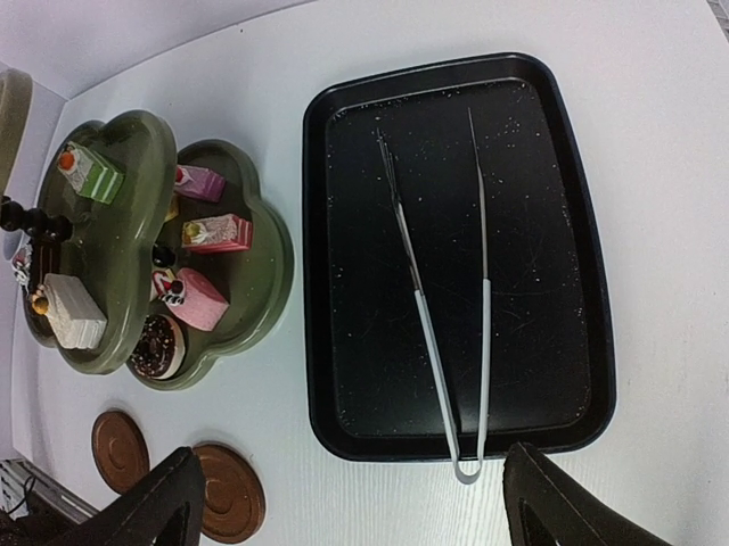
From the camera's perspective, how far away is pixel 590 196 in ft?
0.872

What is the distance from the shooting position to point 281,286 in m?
0.351

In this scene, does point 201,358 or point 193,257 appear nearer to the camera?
point 201,358

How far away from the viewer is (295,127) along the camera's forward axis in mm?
391

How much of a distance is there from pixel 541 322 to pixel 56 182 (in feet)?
1.528

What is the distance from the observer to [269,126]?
1.324 ft

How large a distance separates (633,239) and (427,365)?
0.671 feet

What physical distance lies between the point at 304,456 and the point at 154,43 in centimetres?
63.8

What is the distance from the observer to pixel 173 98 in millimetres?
472

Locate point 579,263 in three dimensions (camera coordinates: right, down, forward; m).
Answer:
(0.178, -0.008, 0.280)

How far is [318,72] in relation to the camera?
397 millimetres

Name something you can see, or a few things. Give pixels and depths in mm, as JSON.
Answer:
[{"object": "black rectangular tray", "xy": [592, 284], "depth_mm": 262}]

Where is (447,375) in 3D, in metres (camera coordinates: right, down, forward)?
(0.072, 0.082, 0.300)

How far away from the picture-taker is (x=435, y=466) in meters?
0.289

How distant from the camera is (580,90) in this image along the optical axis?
11.90 inches

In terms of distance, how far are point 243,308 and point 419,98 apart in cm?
26.6

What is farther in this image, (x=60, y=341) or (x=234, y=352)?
(x=234, y=352)

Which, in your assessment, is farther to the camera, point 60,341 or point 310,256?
point 310,256
